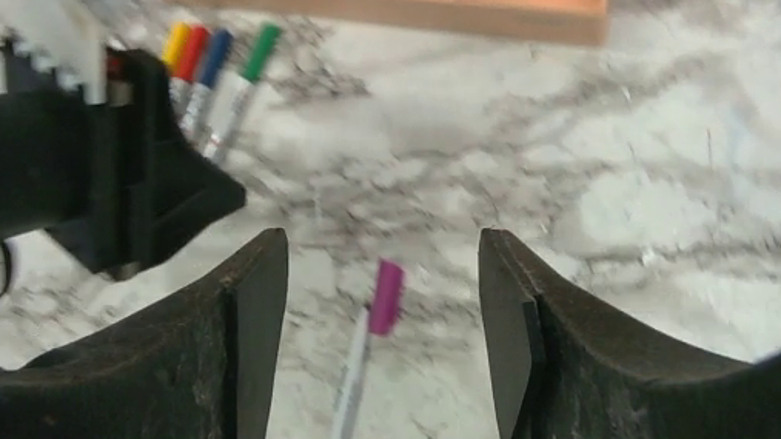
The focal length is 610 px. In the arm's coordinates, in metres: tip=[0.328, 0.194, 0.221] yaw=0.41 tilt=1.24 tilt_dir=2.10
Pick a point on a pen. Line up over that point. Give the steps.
Pen: pixel (379, 318)
Going straight down, the gripper lands at: (510, 316)
Error right in the image: about -0.072 m
Error up in the image: about 0.001 m
Image right, in the arm's axes = (cos(yaw), sin(yaw)) = (cos(0.41), sin(0.41)) = (0.917, 0.399)
Image up, in the arm's axes = (-sin(yaw), cos(yaw)) = (-0.399, 0.917)
Move = error right * image right + error up * image up = -0.072 * (0.917, 0.399) + 0.001 * (-0.399, 0.917) = (-0.066, -0.028) m
New position = tip + move = (0.328, 0.194) + (-0.066, -0.028) = (0.262, 0.166) m
Length of the move = sqrt((-0.066)^2 + (-0.028)^2) = 0.072 m
Lined up to begin with (within 0.02 m)? 0.072 >= 0.02, so no
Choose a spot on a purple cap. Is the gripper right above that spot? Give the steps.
Purple cap: pixel (388, 282)
Going straight down, the gripper lands at: (510, 316)
Error right in the image: about -0.066 m
Error up in the image: about 0.020 m
Image right, in the arm's axes = (cos(yaw), sin(yaw)) = (cos(0.41), sin(0.41)) = (0.917, 0.399)
Image up, in the arm's axes = (-sin(yaw), cos(yaw)) = (-0.399, 0.917)
Move = error right * image right + error up * image up = -0.066 * (0.917, 0.399) + 0.020 * (-0.399, 0.917) = (-0.069, -0.008) m
New position = tip + move = (0.328, 0.194) + (-0.069, -0.008) = (0.259, 0.186) m
Length of the move = sqrt((-0.069)^2 + (-0.008)^2) = 0.069 m
Lined up (within 0.02 m)? 0.069 >= 0.02, so no
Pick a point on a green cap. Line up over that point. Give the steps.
Green cap: pixel (251, 70)
Going straight down, the gripper lands at: (510, 316)
Error right in the image: about -0.162 m
Error up in the image: about 0.165 m
Image right, in the arm's axes = (cos(yaw), sin(yaw)) = (cos(0.41), sin(0.41)) = (0.917, 0.399)
Image up, in the arm's axes = (-sin(yaw), cos(yaw)) = (-0.399, 0.917)
Move = error right * image right + error up * image up = -0.162 * (0.917, 0.399) + 0.165 * (-0.399, 0.917) = (-0.214, 0.087) m
New position = tip + move = (0.328, 0.194) + (-0.214, 0.087) = (0.114, 0.281) m
Length of the move = sqrt((-0.214)^2 + 0.087^2) = 0.231 m
Lined up to begin with (within 0.02 m)? 0.231 >= 0.02, so no
